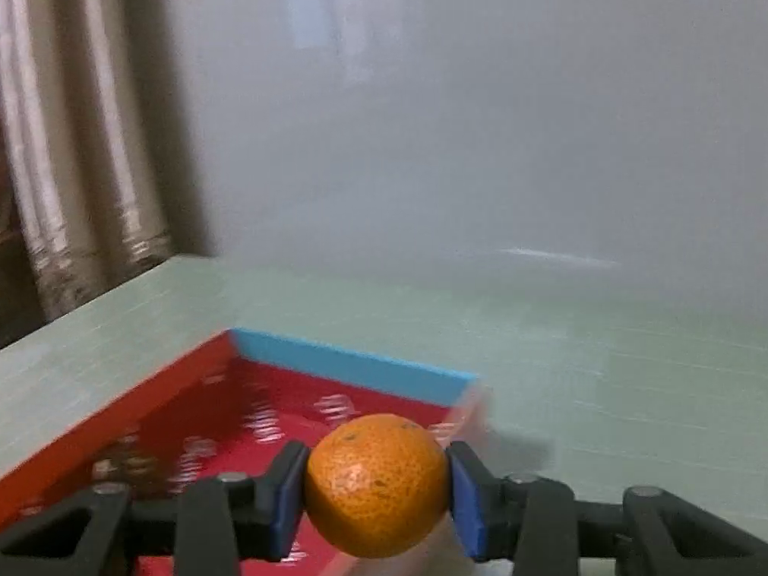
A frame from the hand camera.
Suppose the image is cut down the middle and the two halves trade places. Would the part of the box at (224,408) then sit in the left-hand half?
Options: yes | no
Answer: no
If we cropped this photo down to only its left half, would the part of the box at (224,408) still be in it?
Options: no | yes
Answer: yes
